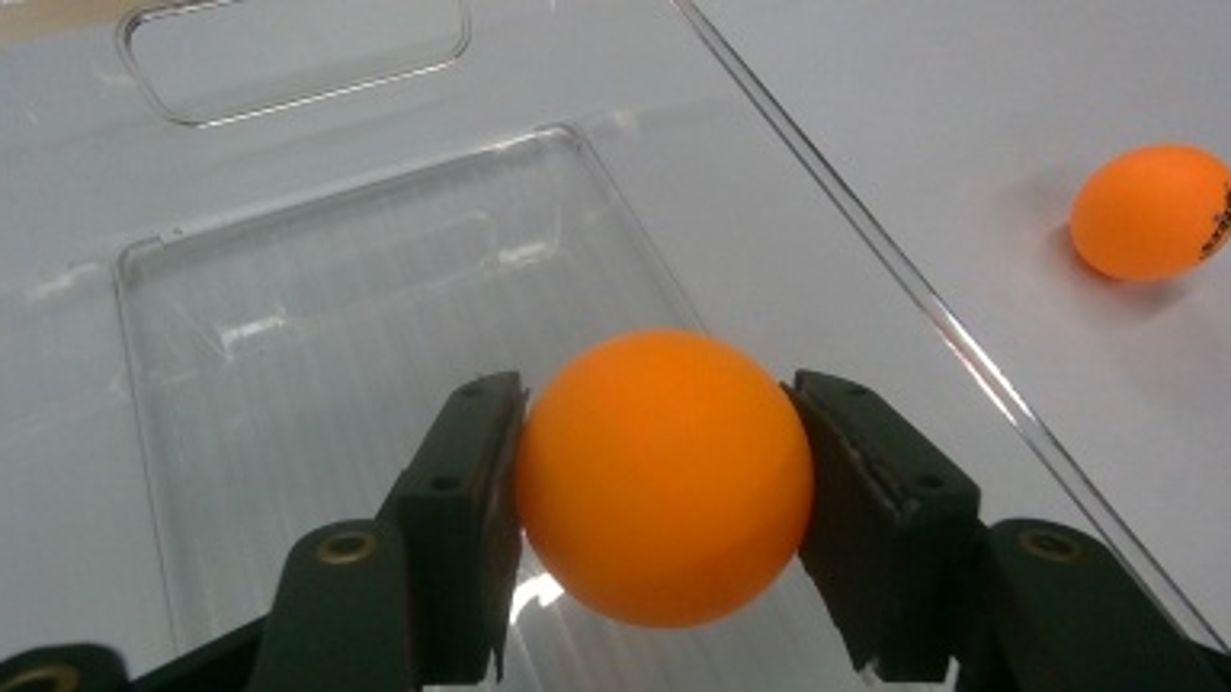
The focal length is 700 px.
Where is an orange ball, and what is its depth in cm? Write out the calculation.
Pixel: (1158, 200)
Edges: (1155, 148), (1155, 280)
Span in the image = 280 - 148 = 132 px
Real span ≈ 3.8 cm
Distance from the camera = focal length × real span / span in the image = 700 × 3.8 / 132 = 20.2 cm
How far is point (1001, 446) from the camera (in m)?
0.194
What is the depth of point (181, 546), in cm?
17.3
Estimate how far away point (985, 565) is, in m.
0.066
